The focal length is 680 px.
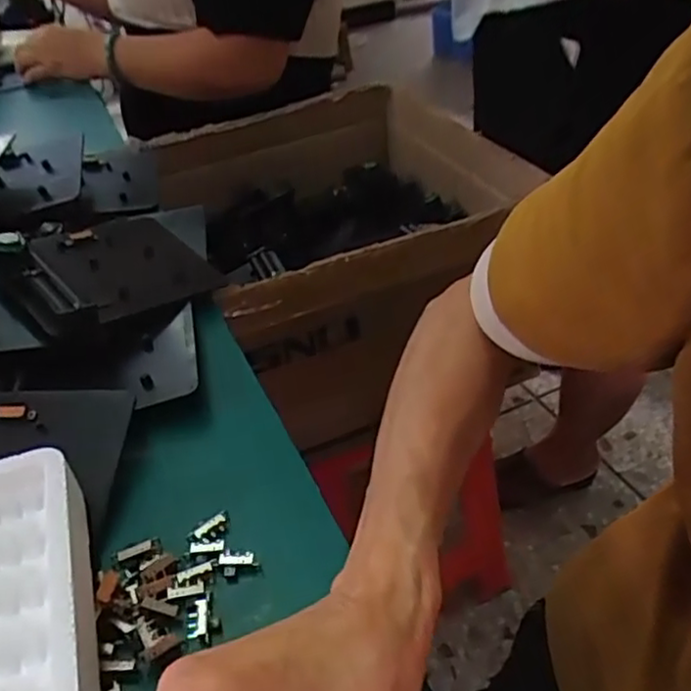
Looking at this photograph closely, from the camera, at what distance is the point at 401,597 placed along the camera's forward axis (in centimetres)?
23.2

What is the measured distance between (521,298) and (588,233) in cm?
4.9

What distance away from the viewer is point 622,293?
26.2cm

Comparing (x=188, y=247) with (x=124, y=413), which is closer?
(x=124, y=413)

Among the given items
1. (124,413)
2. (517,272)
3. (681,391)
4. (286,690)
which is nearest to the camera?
(286,690)

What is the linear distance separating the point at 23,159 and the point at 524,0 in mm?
498

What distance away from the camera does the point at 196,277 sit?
494 mm

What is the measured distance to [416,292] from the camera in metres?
0.642

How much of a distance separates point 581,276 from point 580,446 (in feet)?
3.267

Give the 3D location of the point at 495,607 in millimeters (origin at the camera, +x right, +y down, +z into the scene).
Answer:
(242, 421, 1087)

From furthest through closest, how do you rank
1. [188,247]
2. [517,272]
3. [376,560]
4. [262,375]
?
[262,375]
[188,247]
[517,272]
[376,560]

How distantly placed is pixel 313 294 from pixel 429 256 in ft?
0.376

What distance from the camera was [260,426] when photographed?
39.9 cm

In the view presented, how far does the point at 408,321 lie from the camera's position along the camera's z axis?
66.1cm

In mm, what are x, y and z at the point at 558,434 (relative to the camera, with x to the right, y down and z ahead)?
(370, 154, 1174)

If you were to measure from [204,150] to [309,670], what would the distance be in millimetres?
780

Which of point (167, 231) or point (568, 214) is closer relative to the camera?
point (568, 214)

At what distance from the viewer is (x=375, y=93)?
3.060 ft

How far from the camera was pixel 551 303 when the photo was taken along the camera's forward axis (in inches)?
11.64

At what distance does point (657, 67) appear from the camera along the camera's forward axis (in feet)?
0.797

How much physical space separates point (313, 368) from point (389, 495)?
37.5 cm

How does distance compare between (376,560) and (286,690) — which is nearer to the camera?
(286,690)

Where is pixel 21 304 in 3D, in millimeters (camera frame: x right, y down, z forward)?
(-208, -26, 432)
